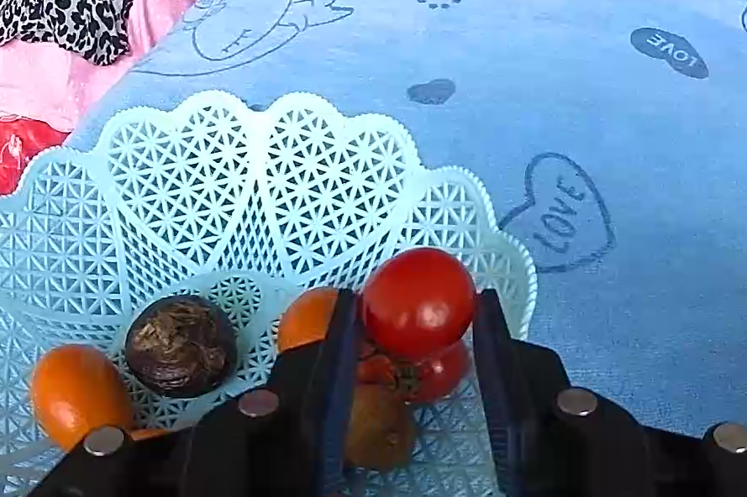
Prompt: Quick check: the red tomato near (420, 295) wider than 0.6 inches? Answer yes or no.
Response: yes

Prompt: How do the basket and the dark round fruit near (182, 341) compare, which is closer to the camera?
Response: the dark round fruit

